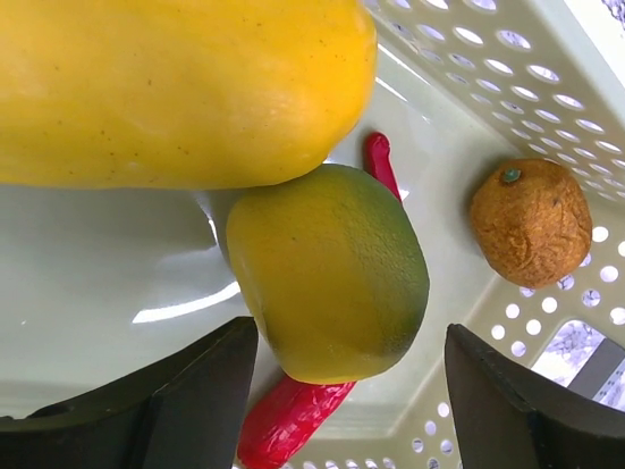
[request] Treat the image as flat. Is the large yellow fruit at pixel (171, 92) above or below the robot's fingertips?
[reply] above
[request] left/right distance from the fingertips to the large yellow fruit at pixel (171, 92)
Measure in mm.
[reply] left: 30 millimeters
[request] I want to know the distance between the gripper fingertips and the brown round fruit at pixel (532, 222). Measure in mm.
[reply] ~97 millimeters
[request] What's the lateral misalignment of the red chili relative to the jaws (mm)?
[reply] left: 24 millimeters
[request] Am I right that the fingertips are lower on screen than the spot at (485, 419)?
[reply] no
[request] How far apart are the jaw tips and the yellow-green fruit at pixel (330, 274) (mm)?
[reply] ~36 millimeters
